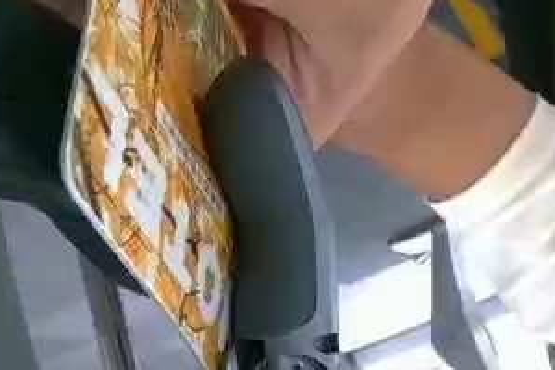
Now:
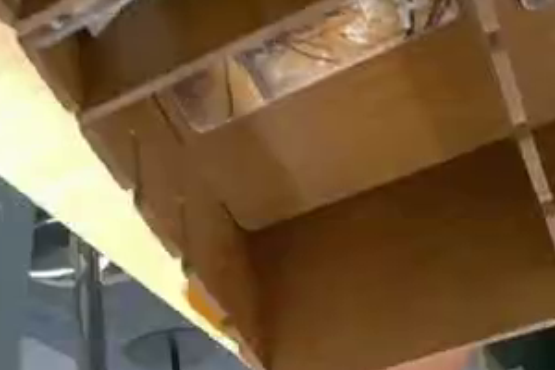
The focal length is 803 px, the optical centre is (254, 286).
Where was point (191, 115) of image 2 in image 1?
out of view
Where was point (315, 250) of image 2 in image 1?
out of view
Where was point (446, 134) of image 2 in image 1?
out of view
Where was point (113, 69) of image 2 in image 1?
out of view
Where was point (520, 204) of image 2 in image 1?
out of view
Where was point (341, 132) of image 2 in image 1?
out of view
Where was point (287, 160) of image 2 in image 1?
out of view
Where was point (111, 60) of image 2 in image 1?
out of view
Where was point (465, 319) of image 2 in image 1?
out of view
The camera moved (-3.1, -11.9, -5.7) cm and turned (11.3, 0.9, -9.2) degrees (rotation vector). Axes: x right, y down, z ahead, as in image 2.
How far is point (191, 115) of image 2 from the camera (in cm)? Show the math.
In image 1: out of view, so can't triangulate
Depth by eye: about 24.7 cm
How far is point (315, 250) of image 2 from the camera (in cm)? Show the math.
In image 1: out of view, so can't triangulate
Depth by eye: about 26.7 cm
